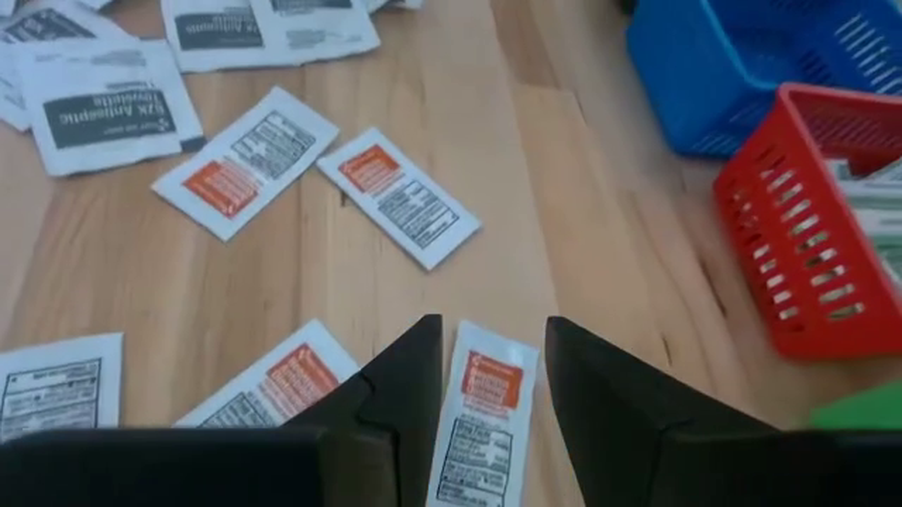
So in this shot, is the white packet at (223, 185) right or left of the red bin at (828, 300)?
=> left
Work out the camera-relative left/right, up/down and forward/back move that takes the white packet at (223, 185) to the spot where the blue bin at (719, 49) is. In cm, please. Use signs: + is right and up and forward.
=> 19.7, 6.2, 2.9
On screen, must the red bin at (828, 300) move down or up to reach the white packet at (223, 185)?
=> up
